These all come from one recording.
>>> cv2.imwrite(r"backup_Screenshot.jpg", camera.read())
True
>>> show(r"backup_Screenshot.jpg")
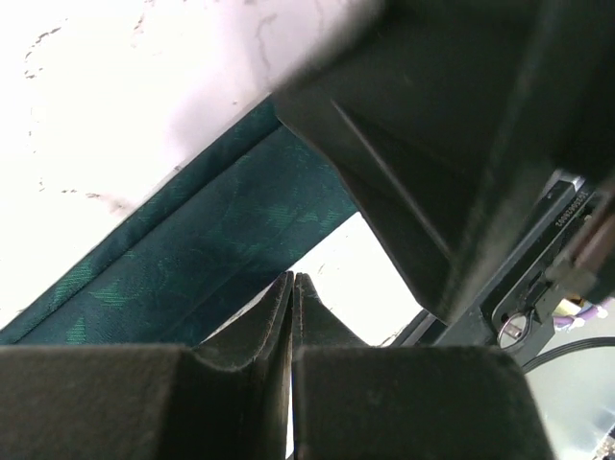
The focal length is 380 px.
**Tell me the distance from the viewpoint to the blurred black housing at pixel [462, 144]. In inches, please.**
2.2 inches

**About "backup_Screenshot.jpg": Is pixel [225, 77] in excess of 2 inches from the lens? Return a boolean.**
true

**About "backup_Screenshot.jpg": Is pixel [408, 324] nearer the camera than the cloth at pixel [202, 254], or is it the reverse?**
the cloth at pixel [202, 254]

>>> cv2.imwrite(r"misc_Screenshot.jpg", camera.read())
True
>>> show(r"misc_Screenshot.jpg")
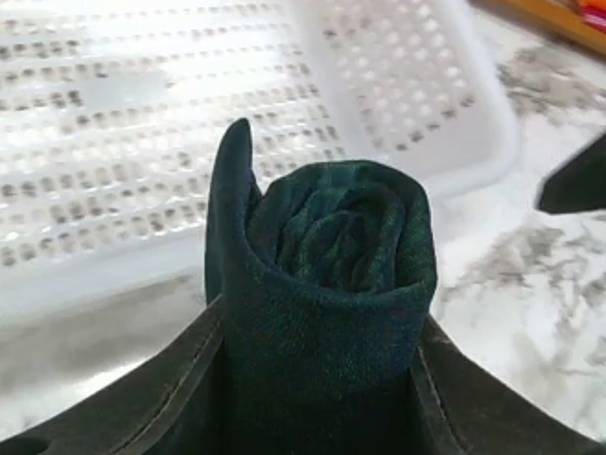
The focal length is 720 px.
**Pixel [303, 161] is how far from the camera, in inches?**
17.8 inches

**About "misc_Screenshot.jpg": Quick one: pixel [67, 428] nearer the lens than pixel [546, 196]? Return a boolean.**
true

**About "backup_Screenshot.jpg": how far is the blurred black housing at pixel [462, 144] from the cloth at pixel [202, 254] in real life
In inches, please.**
3.8 inches

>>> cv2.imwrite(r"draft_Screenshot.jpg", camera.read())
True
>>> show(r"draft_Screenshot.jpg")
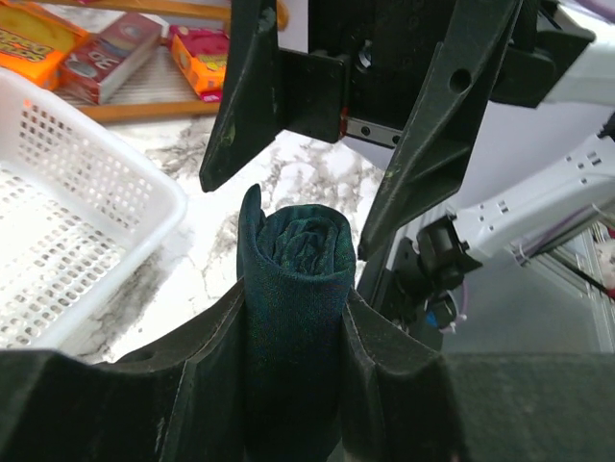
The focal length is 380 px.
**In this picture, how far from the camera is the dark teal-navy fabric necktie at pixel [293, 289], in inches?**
3.8 inches

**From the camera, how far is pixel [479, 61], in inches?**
5.8 inches

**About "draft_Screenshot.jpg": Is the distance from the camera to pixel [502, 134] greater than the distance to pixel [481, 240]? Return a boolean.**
true

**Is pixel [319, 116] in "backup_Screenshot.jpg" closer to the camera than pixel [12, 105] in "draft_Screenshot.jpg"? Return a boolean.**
true

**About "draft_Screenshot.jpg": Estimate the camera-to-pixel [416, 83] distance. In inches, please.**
7.7 inches

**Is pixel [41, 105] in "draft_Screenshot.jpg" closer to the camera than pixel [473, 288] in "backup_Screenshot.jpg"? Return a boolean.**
false

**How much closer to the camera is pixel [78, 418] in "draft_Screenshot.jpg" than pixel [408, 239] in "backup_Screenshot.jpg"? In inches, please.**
2.0 inches

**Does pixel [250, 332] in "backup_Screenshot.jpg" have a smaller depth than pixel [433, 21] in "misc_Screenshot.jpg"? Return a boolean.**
true

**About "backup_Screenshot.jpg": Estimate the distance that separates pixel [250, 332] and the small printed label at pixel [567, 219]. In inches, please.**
10.5 inches

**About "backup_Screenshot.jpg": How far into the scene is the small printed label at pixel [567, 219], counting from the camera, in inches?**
10.4 inches

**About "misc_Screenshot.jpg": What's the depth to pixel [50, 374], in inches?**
13.8 inches

